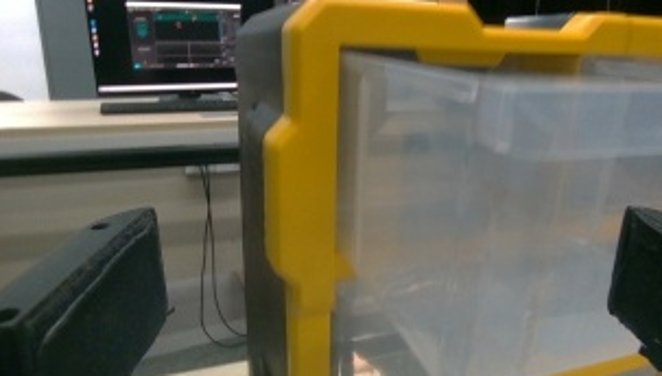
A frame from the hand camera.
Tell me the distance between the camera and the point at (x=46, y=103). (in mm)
1507 mm or so.
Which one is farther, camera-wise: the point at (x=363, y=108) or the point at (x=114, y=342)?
It's the point at (x=363, y=108).
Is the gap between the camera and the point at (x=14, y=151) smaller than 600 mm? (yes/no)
No
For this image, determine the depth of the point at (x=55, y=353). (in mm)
Around 62 mm.
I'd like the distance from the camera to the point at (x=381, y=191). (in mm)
167 mm from the camera.
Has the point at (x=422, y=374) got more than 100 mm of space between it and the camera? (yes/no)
Yes
